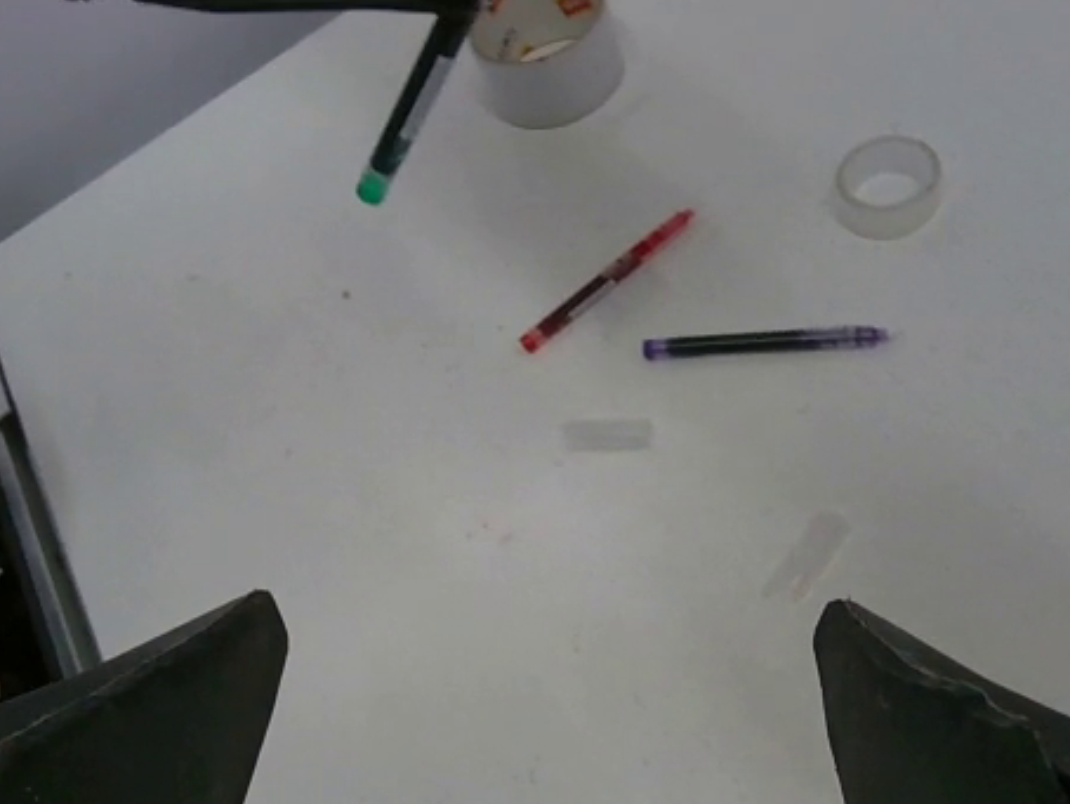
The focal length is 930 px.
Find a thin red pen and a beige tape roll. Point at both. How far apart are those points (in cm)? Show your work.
Thin red pen: at (672, 227), depth ~ 48.7 cm
Beige tape roll: at (564, 50), depth ~ 51.3 cm
Offset across the image ~ 12.2 cm
Depth offset = 51.3 - 48.7 = 2.6 cm
Distance = sqrt(offset across the image**2 + depth offset**2) = sqrt(12.2**2 + 2.6**2) = 12.5 cm
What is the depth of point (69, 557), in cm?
50.3
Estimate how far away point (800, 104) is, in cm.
51.0
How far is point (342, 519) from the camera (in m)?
0.466
